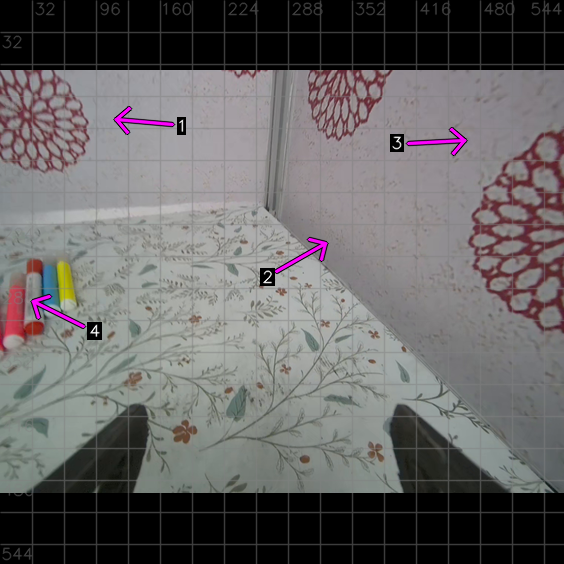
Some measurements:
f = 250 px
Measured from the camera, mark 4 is 28.2 cm away.
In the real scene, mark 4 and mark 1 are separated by 35.1 cm, point to point.
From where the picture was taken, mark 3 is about 27.2 cm away.
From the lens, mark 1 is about 44.9 cm away.
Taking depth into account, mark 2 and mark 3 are 27.9 cm apart.
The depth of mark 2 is 52.2 cm.
